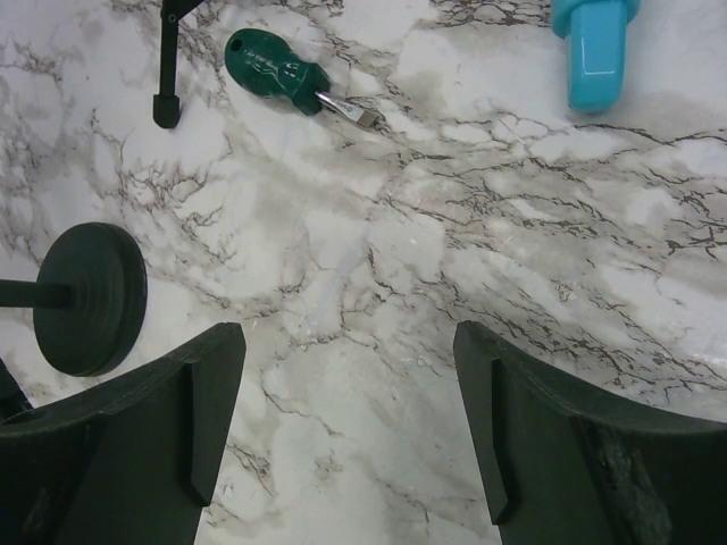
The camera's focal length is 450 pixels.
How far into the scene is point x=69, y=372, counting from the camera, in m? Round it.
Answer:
That's 0.30 m.
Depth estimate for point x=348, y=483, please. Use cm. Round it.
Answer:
Maybe 22 cm.
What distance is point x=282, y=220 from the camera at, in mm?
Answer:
Roughly 254 mm.
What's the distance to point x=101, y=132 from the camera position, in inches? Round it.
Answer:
Looks like 13 in.
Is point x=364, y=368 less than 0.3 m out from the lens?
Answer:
Yes
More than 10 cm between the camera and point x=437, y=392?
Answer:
Yes
